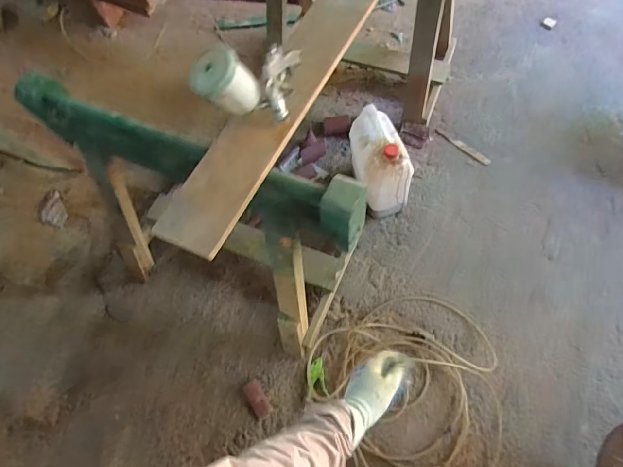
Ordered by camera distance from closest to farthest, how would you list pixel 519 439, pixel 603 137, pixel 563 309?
pixel 519 439, pixel 563 309, pixel 603 137

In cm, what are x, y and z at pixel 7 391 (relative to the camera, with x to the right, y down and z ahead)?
(-101.5, 52.7, 128.0)

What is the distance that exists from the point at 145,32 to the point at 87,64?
31.4 centimetres

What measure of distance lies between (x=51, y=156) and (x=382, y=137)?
4.383 ft

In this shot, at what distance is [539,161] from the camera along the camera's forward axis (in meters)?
1.42

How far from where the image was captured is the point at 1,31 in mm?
1745

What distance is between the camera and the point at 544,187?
54.05 inches

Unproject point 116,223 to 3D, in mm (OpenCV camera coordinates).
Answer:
(-710, -36, 1399)

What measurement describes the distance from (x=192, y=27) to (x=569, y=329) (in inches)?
75.26

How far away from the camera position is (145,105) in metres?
1.73

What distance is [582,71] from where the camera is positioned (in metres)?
1.52

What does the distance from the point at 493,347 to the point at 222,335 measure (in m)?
0.89

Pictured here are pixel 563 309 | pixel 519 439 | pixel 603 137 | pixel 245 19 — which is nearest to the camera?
pixel 519 439

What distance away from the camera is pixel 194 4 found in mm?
1724

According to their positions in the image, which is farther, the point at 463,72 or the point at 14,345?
the point at 463,72

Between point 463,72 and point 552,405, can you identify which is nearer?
point 552,405

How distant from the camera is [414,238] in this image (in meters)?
1.38

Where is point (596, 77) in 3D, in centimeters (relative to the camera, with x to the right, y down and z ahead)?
(112.3, -61.4, 151.1)

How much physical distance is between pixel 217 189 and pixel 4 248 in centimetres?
133.5

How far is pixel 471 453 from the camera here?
1115mm

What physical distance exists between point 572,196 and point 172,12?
180.6 centimetres

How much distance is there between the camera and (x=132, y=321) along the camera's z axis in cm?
136.5

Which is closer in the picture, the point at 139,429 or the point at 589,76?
the point at 139,429
